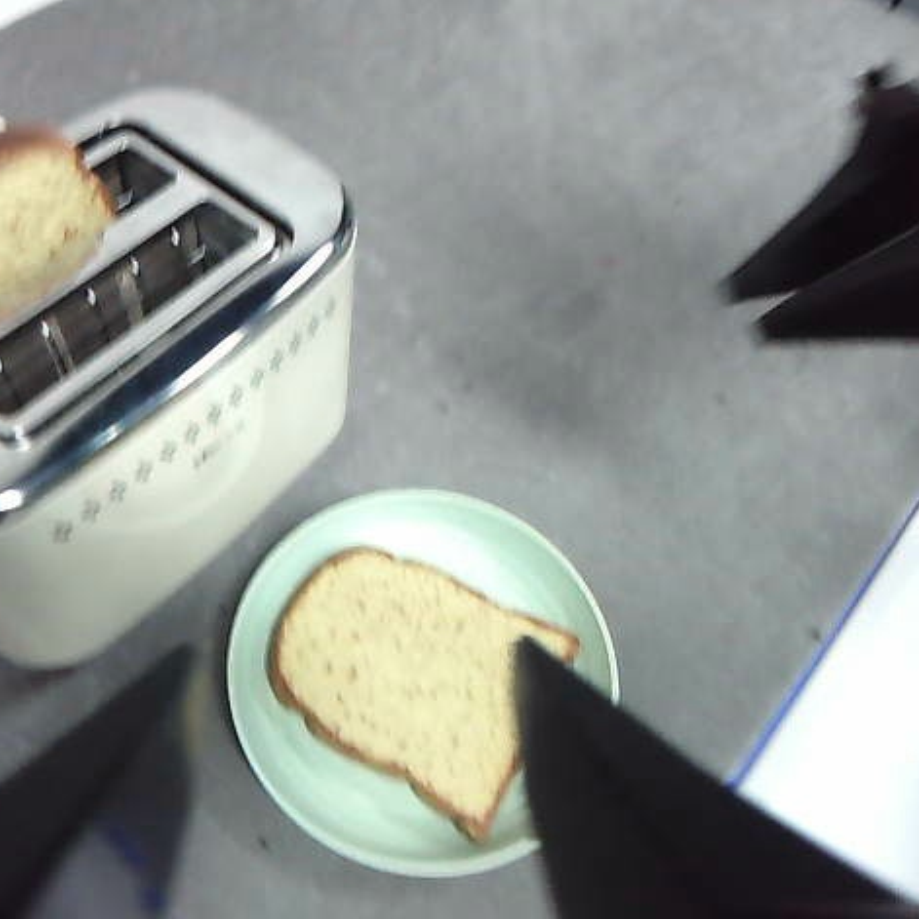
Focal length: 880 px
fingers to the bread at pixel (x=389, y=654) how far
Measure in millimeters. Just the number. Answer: 351
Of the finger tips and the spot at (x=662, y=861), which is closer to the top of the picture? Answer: the finger tips
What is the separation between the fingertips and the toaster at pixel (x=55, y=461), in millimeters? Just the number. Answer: 241
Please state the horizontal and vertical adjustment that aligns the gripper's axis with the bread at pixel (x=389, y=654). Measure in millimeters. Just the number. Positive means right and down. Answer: [15, 192]
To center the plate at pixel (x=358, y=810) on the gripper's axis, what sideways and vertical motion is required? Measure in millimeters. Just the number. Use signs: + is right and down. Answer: [-1, 249]
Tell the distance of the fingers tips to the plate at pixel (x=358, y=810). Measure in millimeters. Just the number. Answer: 348
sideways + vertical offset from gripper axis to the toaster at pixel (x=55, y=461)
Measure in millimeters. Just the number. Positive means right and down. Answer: [-115, 49]
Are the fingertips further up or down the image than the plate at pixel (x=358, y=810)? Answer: up
